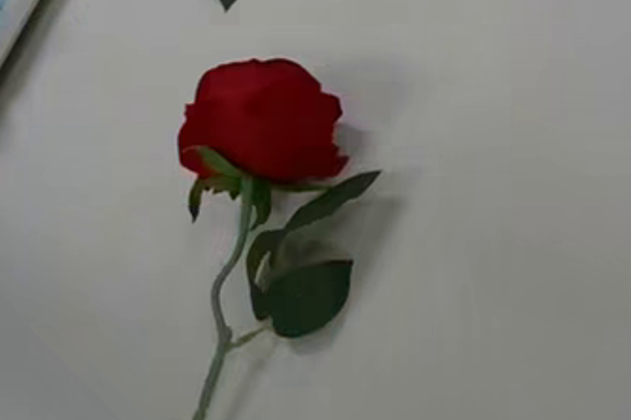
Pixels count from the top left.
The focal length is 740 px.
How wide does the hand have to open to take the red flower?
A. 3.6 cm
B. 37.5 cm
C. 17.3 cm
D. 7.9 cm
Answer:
D
